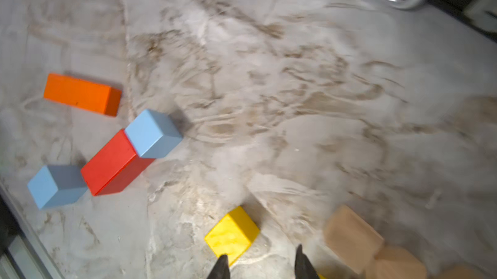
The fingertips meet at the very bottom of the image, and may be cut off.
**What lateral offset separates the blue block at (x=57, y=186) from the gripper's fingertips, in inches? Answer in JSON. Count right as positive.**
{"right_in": -7.9}

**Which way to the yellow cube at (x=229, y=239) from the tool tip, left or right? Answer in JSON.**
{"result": "left"}

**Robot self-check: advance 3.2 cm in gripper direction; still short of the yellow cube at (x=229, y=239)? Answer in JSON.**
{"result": true}

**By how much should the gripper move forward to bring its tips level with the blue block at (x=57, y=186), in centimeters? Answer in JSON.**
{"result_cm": 9.8}

